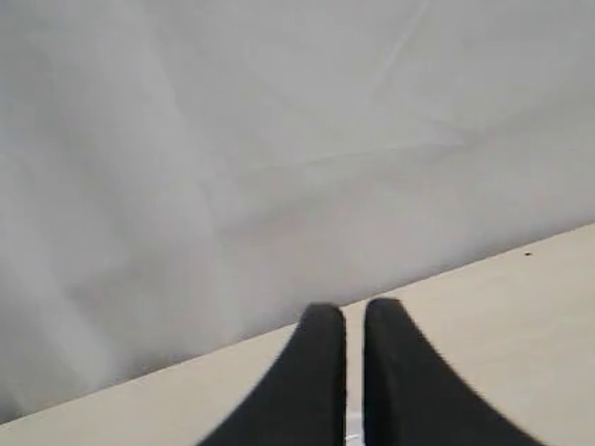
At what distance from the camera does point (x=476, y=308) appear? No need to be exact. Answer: ~65 cm.
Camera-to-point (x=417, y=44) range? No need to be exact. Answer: ~68 cm.
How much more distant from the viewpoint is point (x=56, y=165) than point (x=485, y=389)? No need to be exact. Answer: ~21 cm.
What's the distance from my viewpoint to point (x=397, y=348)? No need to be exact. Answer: ~10 cm.
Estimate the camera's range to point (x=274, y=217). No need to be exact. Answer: ~75 cm.
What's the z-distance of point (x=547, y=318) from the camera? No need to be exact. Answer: ~59 cm.
